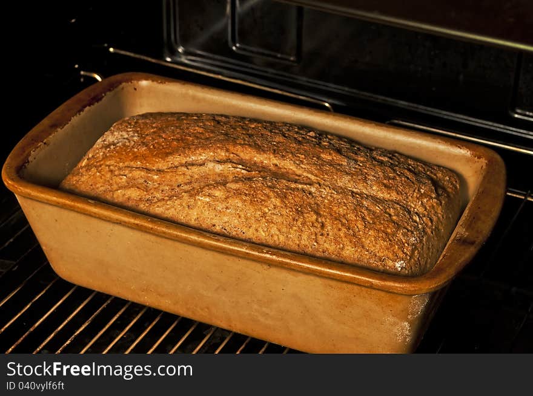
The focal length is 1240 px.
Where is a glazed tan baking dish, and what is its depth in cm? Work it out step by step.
Pixel: (227, 262)
Edges: (5, 182), (456, 273)
Size in the image = √((456 - 5)² + (273 - 182)²) = 460 px
Real size ≈ 23.5 cm
Depth = focal length × real size / size in the image = 1240 × 23.5 / 460 = 63.3 cm
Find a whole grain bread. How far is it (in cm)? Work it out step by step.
Pixel: (275, 188)
Edges: (87, 152), (456, 219)
Size in the image = √((456 - 87)² + (219 - 152)²) = 375 px
Real size ≈ 19.5 cm
Depth = focal length × real size / size in the image = 1240 × 19.5 / 375 = 64.5 cm
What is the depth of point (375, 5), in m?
0.543
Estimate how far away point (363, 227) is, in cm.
61.7
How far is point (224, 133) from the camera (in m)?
0.675
